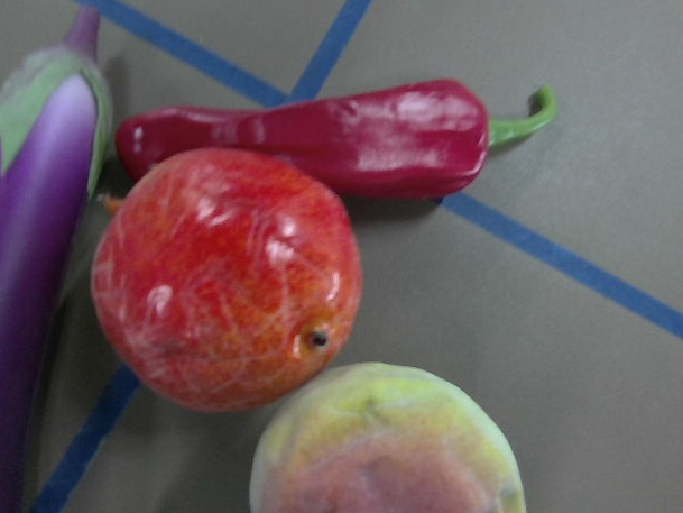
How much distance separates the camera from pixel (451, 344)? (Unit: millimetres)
Around 204 millimetres.
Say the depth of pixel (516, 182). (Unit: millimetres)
The camera is 219 millimetres from pixel (516, 182).
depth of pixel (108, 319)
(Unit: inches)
5.5 inches from the camera.
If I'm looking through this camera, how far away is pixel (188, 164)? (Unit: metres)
0.144 metres from the camera.
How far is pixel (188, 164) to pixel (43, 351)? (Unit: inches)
Estimated: 3.3 inches.
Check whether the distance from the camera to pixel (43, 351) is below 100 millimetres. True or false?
false
